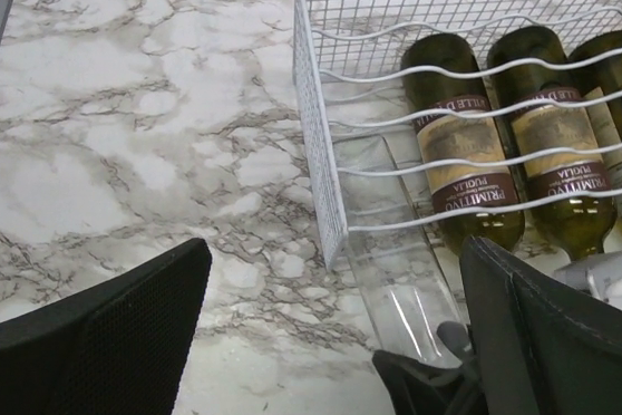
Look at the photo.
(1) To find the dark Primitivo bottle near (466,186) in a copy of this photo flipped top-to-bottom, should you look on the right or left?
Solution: right
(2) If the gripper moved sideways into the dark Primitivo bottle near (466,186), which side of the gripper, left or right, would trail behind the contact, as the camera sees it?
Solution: left
